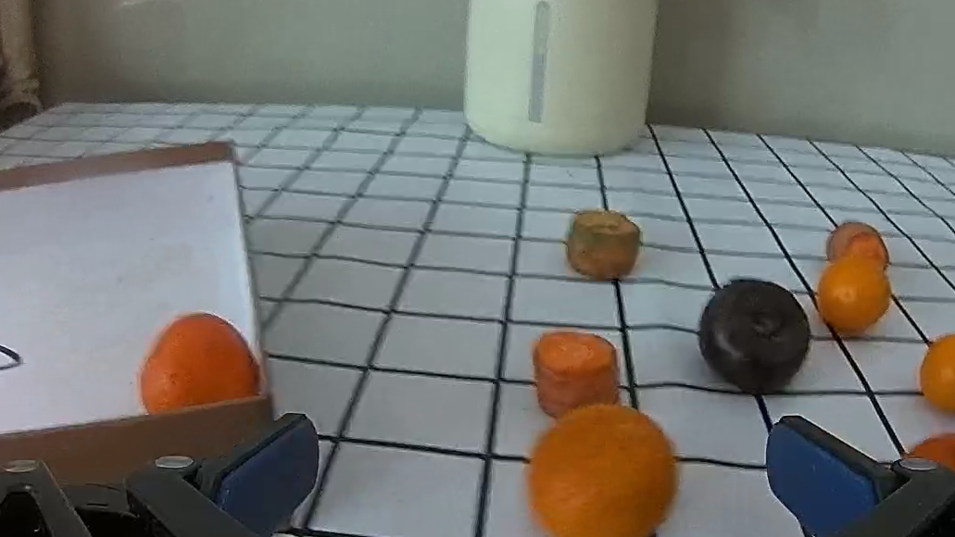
I need the width of the dark round fruit. 1.6 inches
